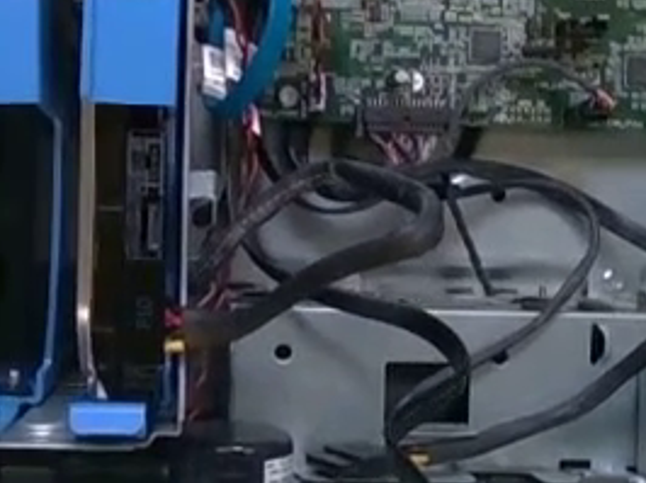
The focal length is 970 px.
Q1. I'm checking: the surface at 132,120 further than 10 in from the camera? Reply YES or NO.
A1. NO

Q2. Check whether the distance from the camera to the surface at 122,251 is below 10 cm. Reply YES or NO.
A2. NO

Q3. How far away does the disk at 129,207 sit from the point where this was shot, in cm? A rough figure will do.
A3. 21 cm

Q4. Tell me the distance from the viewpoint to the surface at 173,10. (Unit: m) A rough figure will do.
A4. 0.21 m

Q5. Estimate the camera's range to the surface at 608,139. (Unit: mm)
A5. 380 mm

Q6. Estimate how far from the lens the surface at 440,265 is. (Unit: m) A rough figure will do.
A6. 0.37 m

